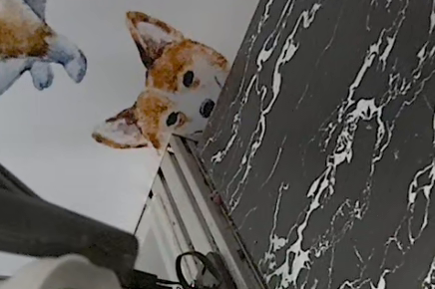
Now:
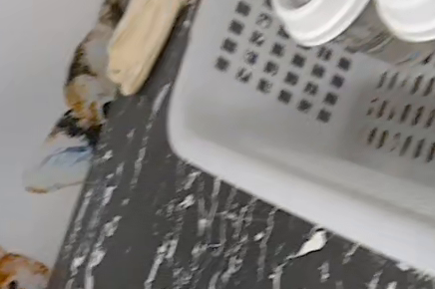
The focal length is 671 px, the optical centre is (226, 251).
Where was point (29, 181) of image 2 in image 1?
out of view
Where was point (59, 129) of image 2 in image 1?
out of view
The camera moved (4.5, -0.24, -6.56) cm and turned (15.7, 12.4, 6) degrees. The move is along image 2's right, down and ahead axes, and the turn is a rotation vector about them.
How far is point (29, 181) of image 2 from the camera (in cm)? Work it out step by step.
Match in image 1: out of view, so can't triangulate
Depth ≈ 79.6 cm
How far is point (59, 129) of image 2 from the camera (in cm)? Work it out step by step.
Match in image 1: out of view, so can't triangulate
Depth ≈ 79.6 cm
